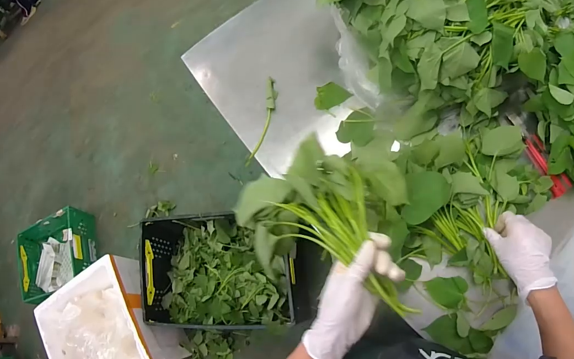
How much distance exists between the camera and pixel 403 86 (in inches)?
19.59

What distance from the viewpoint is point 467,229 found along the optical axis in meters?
0.459

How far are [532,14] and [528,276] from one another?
0.415m

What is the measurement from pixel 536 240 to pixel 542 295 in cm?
7.7

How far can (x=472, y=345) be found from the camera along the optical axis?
1.342 ft

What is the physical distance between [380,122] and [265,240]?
0.950 feet

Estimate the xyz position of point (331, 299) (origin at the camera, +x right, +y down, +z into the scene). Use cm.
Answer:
(4.2, 12.8, 34.4)

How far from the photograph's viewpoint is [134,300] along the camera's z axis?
1.074m

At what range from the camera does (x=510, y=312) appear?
41.0 cm

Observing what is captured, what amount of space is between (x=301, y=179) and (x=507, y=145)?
34.2 centimetres

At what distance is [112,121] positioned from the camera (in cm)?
169.3

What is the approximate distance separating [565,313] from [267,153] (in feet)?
1.723

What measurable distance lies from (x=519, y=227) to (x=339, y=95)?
1.244 ft

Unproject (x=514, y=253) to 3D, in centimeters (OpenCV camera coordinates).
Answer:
(28.9, 10.3, 36.0)

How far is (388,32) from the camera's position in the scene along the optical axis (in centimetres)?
44.2

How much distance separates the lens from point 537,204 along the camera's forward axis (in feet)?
1.404

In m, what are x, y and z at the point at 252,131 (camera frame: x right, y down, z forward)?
(-0.064, -0.086, 0.610)

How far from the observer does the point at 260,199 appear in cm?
43.0
